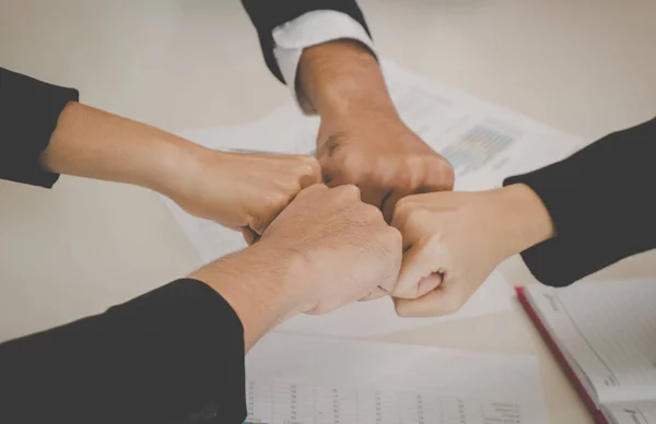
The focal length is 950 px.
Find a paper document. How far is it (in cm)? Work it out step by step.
Location: (436, 125)
Endpoints: (184, 230), (577, 138)
Size in pixels = sqrt((577 - 184)^2 + (230 - 138)^2) = 404 px
True size ≈ 31.7 cm
Distance = focal length * true size / size in pixels = 950 * 31.7 / 404 = 74.5 cm
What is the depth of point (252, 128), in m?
0.751
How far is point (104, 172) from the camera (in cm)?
60.2
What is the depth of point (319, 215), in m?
0.560
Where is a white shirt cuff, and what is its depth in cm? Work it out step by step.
Location: (312, 37)
Endpoints: (280, 70), (347, 14)
Size in pixels = sqrt((347 - 280)^2 + (70 - 14)^2) = 87 px
True size ≈ 6.3 cm
Distance = focal length * true size / size in pixels = 950 * 6.3 / 87 = 68.8 cm
